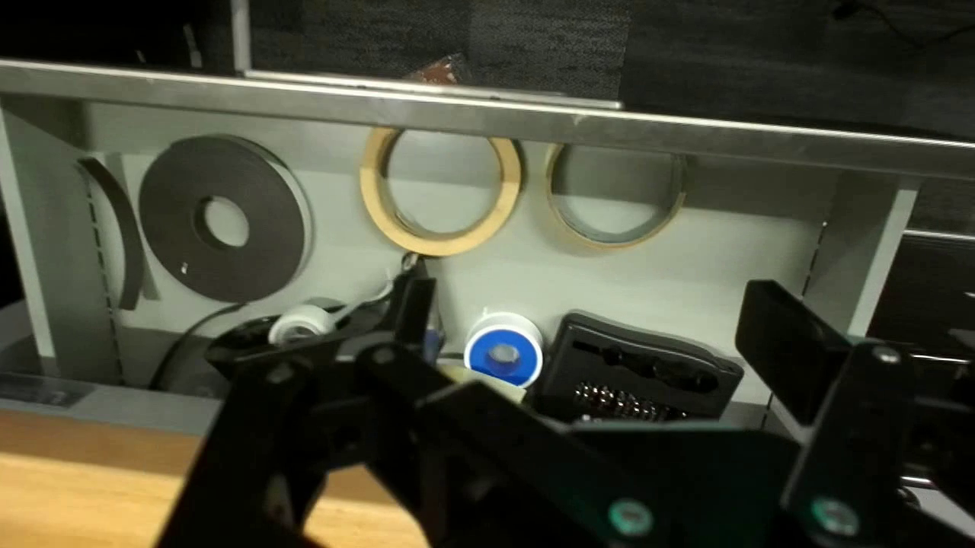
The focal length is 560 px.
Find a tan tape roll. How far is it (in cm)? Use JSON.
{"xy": [438, 244], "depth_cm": 39.0}
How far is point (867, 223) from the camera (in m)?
0.34
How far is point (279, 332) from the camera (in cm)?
38.6
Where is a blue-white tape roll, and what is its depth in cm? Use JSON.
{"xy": [503, 351], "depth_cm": 40.6}
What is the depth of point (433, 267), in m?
0.41
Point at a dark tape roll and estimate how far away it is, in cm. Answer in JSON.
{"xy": [211, 166], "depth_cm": 37.8}
